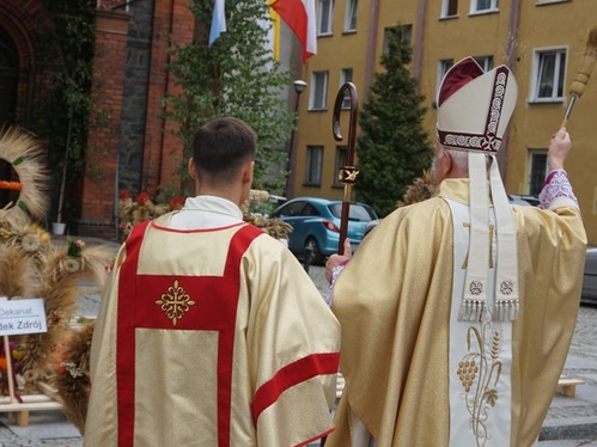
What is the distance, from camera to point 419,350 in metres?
4.13

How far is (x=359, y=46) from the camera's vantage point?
37270 millimetres

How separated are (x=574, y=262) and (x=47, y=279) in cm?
385

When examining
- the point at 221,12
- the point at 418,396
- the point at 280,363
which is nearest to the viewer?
the point at 280,363

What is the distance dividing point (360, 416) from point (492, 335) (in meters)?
0.61

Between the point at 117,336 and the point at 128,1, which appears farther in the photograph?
the point at 128,1

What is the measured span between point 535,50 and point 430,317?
27876 millimetres

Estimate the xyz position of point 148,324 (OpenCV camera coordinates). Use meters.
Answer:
(-0.49, 0.33, 3.54)

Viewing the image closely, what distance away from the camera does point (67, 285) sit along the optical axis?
23.4 ft

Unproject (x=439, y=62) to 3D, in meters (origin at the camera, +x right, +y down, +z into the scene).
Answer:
(4.40, -5.03, 34.04)

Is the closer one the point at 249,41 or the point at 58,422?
the point at 58,422

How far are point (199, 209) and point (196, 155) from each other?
0.18m

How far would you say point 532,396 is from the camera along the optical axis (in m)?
4.53

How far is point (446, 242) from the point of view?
4.18 meters

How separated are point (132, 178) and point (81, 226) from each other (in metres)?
1.32

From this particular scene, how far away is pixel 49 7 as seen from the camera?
1950 cm

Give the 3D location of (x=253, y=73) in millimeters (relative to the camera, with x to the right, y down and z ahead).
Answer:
(-629, -2079, 14977)

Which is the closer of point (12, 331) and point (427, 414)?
point (427, 414)

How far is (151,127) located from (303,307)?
651 inches

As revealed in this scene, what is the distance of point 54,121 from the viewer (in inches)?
764

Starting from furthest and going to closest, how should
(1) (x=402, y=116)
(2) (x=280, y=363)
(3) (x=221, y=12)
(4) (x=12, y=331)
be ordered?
(1) (x=402, y=116)
(3) (x=221, y=12)
(4) (x=12, y=331)
(2) (x=280, y=363)

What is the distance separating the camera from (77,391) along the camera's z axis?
580 centimetres

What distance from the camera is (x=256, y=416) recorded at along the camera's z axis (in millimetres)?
3437
